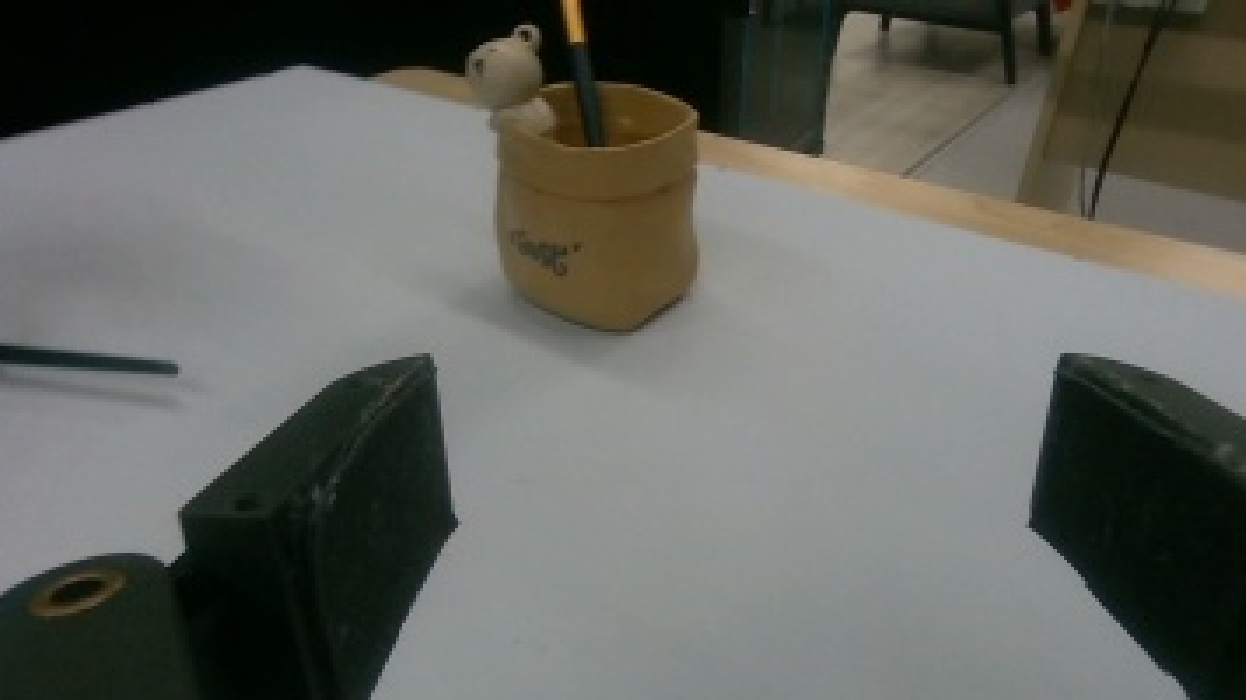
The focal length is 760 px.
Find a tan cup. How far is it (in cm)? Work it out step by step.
Location: (593, 204)
Edges: (498, 208), (691, 208)
Apparent size = 691 − 498 = 193 px
Real size ≈ 7.6 cm
Distance = focal length × real size ÷ apparent size = 760 × 7.6 ÷ 193 = 29.9 cm
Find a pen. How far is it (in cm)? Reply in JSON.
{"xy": [589, 96], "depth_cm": 30.8}
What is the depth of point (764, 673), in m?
0.191
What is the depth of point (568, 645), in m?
0.197
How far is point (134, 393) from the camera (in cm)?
28.0
